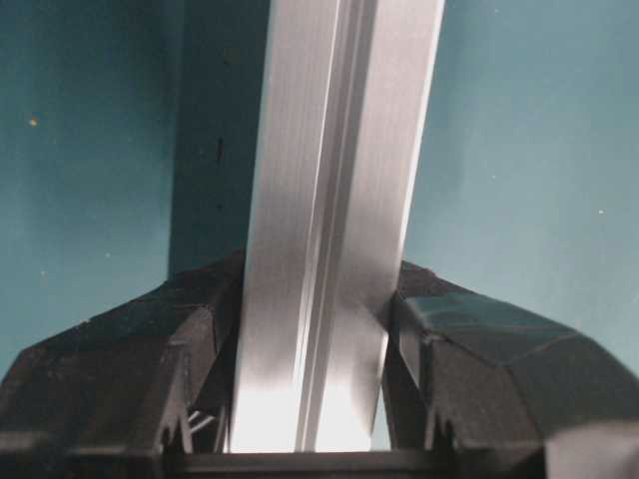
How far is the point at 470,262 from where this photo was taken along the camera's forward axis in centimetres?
17.7

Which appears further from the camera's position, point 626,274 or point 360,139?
point 626,274

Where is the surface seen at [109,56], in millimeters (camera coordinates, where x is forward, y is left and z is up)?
(155, 48, 44)

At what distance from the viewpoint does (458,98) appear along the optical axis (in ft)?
0.53

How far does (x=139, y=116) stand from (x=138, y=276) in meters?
0.04

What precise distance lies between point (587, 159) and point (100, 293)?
0.444 ft

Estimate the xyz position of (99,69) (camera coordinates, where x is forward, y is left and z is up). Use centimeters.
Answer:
(15.5, 5.1, 4.1)

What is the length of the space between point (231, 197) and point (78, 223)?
41mm

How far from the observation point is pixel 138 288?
172 mm

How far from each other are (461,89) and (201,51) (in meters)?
0.07

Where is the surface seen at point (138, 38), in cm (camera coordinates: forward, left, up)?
(15.4, 4.1, 4.8)

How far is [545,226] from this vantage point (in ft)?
0.57

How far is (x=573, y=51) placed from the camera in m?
0.16

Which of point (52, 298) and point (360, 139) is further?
point (52, 298)

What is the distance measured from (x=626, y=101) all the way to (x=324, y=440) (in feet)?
0.37

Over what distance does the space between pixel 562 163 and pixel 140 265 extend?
116 mm

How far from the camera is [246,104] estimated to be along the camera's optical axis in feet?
0.52

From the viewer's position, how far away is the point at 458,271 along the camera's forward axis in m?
0.18

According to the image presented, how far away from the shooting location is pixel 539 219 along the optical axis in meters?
0.17

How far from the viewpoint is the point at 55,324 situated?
0.569ft
